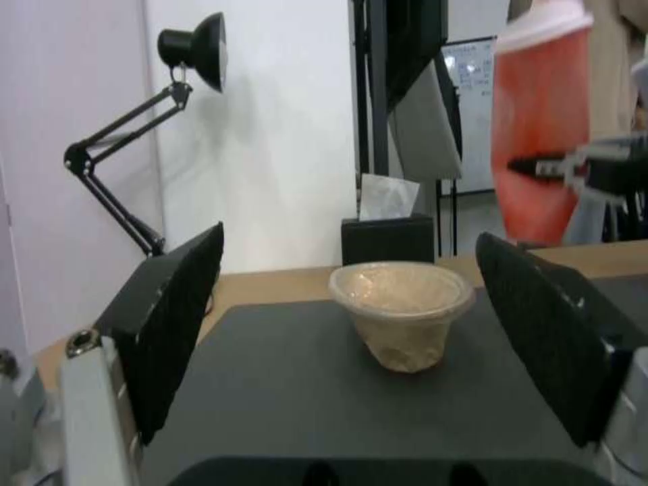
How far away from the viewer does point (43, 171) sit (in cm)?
86.6

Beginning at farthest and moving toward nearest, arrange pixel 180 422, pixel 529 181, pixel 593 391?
pixel 529 181 → pixel 180 422 → pixel 593 391

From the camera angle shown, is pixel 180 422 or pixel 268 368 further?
pixel 268 368

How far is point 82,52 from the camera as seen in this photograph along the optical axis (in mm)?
838

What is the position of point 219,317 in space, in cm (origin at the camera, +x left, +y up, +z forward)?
(18.1, -9.7, 57.2)

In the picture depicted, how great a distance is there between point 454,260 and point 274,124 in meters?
0.528

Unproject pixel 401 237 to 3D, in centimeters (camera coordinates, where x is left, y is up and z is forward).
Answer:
(-17.3, 1.1, 70.9)

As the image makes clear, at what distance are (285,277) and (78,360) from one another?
2.406 ft

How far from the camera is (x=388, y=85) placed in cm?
100.1

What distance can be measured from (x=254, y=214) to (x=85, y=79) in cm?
50.8

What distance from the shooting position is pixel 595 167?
0.327 m

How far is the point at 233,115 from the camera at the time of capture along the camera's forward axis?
0.866 m

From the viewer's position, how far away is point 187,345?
0.101 metres

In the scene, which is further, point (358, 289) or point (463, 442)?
point (358, 289)

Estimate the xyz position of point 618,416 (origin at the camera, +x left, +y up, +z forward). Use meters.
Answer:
(-0.067, -0.029, 0.073)

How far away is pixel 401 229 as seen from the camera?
27.84 inches

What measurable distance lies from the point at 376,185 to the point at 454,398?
0.473 m

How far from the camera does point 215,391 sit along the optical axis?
356 mm

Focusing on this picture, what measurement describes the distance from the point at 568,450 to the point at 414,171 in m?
1.948

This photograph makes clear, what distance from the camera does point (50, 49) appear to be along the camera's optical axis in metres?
0.838

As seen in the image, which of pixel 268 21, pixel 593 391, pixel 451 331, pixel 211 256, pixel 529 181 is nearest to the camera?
pixel 593 391

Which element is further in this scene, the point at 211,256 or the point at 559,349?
the point at 211,256

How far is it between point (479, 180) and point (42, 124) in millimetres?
2748
